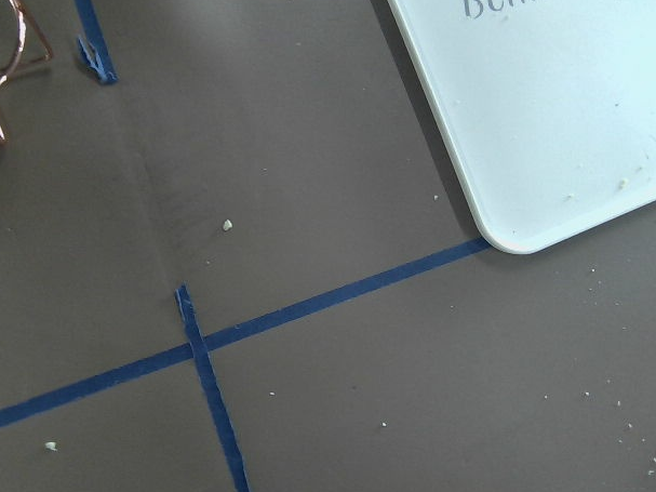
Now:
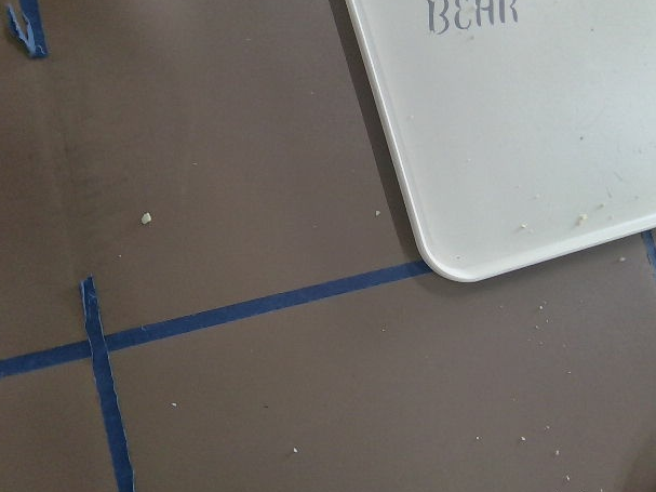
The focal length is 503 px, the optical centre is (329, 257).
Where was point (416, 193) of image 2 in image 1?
[469, 174]
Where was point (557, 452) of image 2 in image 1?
[618, 403]
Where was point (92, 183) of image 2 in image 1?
[174, 197]
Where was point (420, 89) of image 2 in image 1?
[463, 74]
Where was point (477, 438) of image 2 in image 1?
[545, 397]
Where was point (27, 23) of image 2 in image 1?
[94, 51]
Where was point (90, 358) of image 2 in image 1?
[192, 359]
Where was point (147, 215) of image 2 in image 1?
[228, 222]
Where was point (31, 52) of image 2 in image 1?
[103, 79]
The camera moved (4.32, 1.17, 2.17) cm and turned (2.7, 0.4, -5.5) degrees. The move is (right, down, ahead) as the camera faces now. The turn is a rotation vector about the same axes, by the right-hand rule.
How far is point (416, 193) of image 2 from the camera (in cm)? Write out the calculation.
Same point in image 1: (469, 174)
Lens distortion: small
Without the rotation = (469, 174) rotated by (-2.7, -0.4, 5.5) degrees = (471, 212)
Parallax in x = 471 - 416 = 55 px
Pixels from centre = 471 - 329 = 142 px
Depth = (focal length · move right - pixels from centre · move ahead) / parallax = (503 · 4.32 - 142 · 2.17) / 55 = (2172.96 - 308.14) / 55 = 1864.82 / 55 = 33.9 cm
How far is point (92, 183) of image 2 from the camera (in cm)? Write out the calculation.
Same point in image 1: (174, 197)
Lens distortion: small
Without the rotation = (174, 197) rotated by (-2.7, -0.4, 5.5) degrees = (176, 206)
Parallax in x = 176 - 92 = 84 px
Pixels from centre = 176 - 329 = -153 px
Depth = (focal length · move right - pixels from centre · move ahead) / parallax = (503 · 4.32 - (-153) · 2.17) / 84 = (2172.96 - (-332.01)) / 84 = 2504.97 / 84 = 29.8 cm
